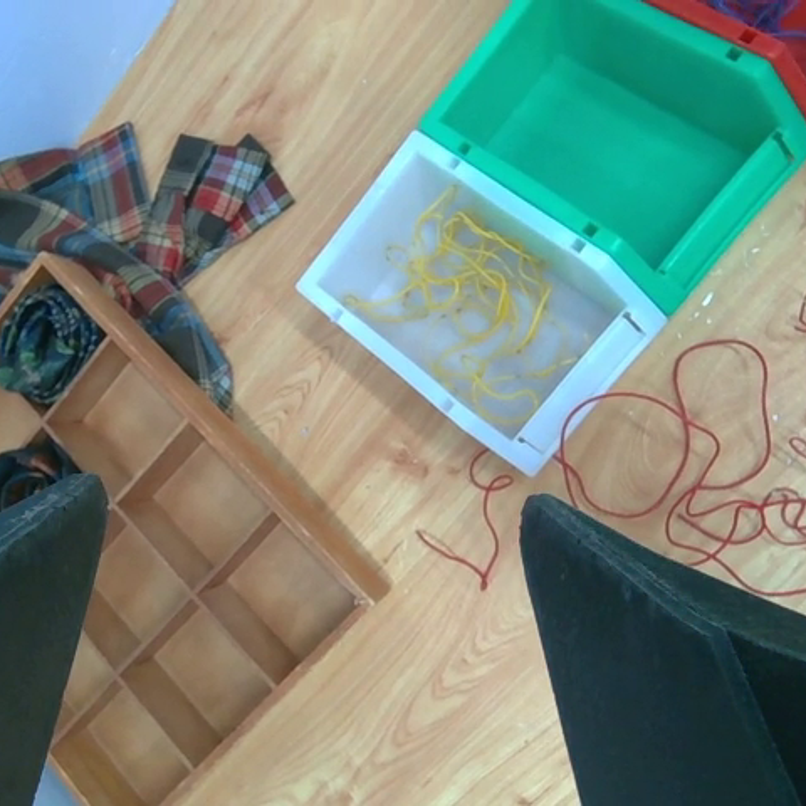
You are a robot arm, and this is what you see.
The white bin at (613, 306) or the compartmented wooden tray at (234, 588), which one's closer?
The white bin.
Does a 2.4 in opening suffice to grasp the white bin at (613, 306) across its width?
No.
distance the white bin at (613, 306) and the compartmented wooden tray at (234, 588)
31.5 cm.
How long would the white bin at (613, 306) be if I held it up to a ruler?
18.1 cm.
